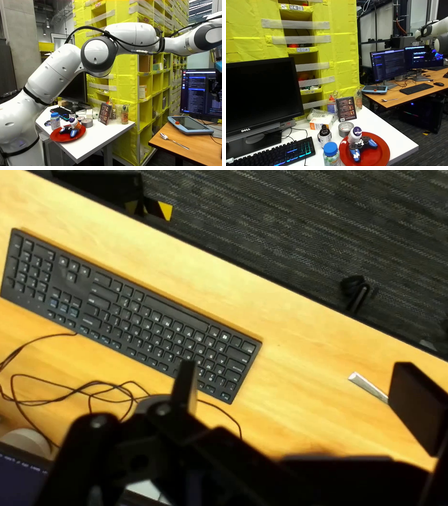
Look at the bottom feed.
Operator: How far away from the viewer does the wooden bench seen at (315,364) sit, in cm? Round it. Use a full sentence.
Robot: Seen from the camera, the wooden bench seen at (315,364) lies at a depth of 56 cm.
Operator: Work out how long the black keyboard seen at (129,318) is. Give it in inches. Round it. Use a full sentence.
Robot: The longest measurement of the black keyboard seen at (129,318) is around 18 in.
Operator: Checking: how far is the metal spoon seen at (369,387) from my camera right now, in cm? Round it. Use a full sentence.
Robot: The depth of the metal spoon seen at (369,387) is 56 cm.
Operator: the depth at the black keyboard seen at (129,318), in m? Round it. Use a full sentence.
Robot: Along the camera's viewing axis, the black keyboard seen at (129,318) is 0.60 m out.
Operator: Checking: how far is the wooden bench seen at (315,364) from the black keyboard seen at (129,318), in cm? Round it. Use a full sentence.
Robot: A straight line from the wooden bench seen at (315,364) to the black keyboard seen at (129,318) would be 32 cm long.
